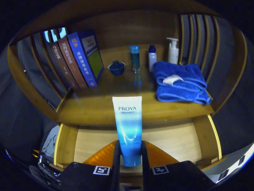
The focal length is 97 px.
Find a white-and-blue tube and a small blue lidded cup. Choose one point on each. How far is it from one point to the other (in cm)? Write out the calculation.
White-and-blue tube: pixel (128, 125), depth: about 12.5 cm
Small blue lidded cup: pixel (116, 67), depth: about 37.5 cm
Difference across the image: about 20.6 cm
Depth difference = 37.5 - 12.5 = 25.0 cm
Total distance = sqrt(difference across the image^2 + depth difference^2) = sqrt(20.6^2 + 25.0^2) = 32.4 cm
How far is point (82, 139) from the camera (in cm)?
33.6
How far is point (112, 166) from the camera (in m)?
0.072
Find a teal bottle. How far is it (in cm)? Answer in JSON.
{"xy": [134, 58], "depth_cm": 34.8}
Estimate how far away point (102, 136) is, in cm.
34.0
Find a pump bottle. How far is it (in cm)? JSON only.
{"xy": [173, 50], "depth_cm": 30.6}
